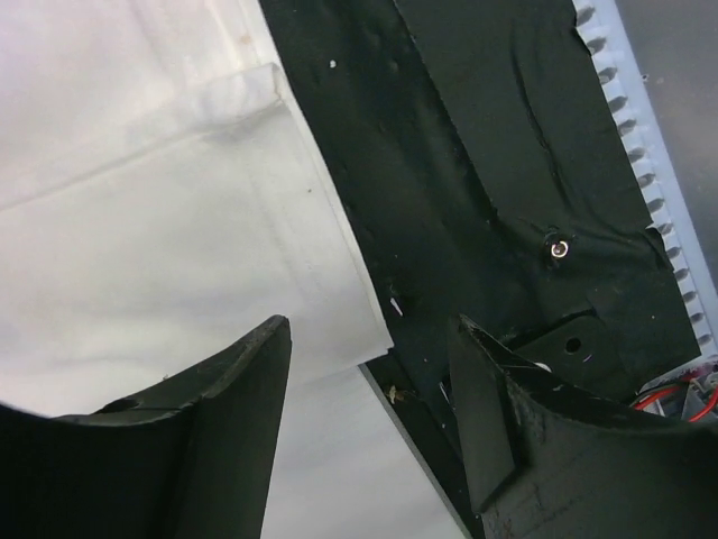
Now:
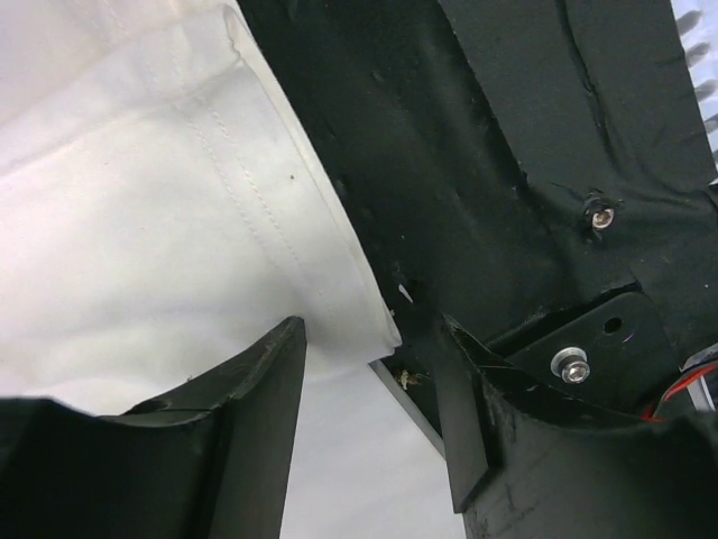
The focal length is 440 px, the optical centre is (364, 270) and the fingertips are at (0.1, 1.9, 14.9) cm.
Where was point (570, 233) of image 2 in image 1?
[533, 260]
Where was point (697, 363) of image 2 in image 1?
[650, 388]
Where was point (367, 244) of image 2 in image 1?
[367, 259]
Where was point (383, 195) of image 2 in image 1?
[381, 220]
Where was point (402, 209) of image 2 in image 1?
[396, 232]
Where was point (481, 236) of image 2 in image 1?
[461, 260]
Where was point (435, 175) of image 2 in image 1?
[424, 207]
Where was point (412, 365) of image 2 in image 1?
[400, 382]
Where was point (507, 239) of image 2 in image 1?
[482, 264]
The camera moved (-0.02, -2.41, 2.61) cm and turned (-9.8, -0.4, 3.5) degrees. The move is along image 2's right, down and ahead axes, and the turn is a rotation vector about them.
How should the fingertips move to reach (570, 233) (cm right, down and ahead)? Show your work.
Match in image 1: (533, 260)
Lens distortion: small
Without the rotation = (533, 260) rotated by (9.8, 0.4, -3.5) degrees = (537, 173)
Disparity in y = 173 - 233 = -60 px
Pixels from centre = 173 - 270 = -97 px
Depth = (focal length * move down - pixels from centre * move ahead) / disparity = (440 * (-2.41) - (-97) * 2.61) / (-60) = (-1060.4 - (-253.17)) / (-60) = -807.23 / (-60) = 13.5 cm
Right of the camera = (x - centre x) * depth / focal length = (570 - 364) * 13.5 / 440 = 6.3 cm
Down from the camera = (y - centre y) * depth / focal length = (233 - 270) * 13.5 / 440 = -1.1 cm
Offset = (right, down, depth) - fingertips = (6.3, -1.1, 13.5) - (0.1, 1.9, 14.9) = (6.2, -3.0, -1.4) cm
Would the fingertips close on that exact spot? no
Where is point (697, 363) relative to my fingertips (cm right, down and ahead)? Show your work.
Match in image 1: (650, 388)
Lens distortion: small
Without the rotation = (650, 388) rotated by (9.8, 0.4, -3.5) degrees = (651, 293)
Disparity in y = 293 - 363 = -70 px
Pixels from centre = 293 - 270 = 23 px
Depth = (focal length * move down - pixels from centre * move ahead) / disparity = (440 * (-2.41) - 23 * 2.61) / (-70) = (-1060.4 - 60.03) / (-70) = -1120.43 / (-70) = 16.0 cm
Right of the camera ≈ 12.3 cm
Down from the camera ≈ 3.4 cm
Offset = (right, down, depth) - fingertips = (12.3, 3.4, 16.0) - (0.1, 1.9, 14.9) = (12.2, 1.5, 1.1) cm
Would the fingertips close on that exact spot? no
